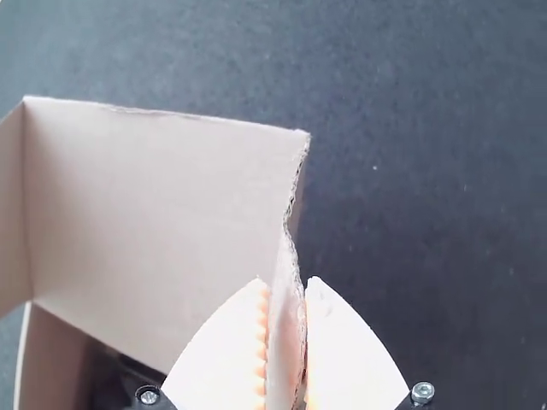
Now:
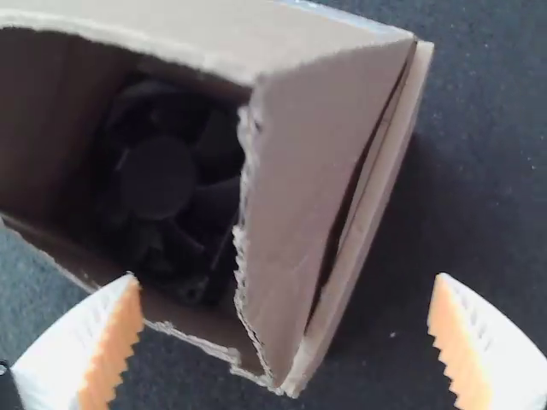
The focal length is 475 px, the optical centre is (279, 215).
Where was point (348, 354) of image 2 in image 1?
out of view
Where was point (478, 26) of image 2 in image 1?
[397, 284]
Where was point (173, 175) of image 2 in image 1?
out of view
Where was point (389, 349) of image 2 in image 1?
out of view
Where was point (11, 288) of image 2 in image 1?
out of view
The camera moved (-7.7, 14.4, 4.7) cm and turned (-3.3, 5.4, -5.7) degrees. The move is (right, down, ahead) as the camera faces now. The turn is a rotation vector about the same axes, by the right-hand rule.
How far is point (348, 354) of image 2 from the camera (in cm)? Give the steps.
Same point in image 1: out of view, so can't triangulate
Estimated depth ≈ 22.1 cm
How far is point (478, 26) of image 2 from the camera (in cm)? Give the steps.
Same point in image 1: (397, 284)
Lens distortion: too large to triangulate
Estimated depth ≈ 23.5 cm
